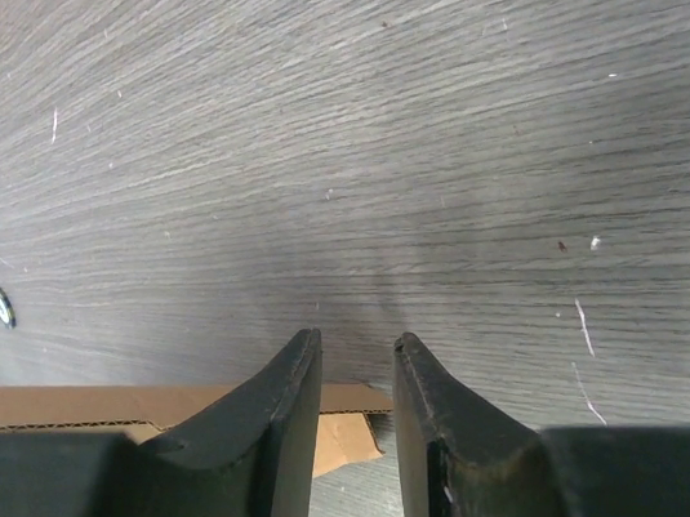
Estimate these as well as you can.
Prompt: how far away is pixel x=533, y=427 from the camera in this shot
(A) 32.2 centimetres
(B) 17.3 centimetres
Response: (B)

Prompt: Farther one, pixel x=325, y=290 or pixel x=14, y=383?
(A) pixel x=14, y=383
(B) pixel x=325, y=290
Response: (A)

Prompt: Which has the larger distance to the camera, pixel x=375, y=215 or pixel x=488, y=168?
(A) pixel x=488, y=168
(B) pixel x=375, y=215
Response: (B)

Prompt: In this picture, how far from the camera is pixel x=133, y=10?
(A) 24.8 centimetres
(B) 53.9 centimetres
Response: (A)

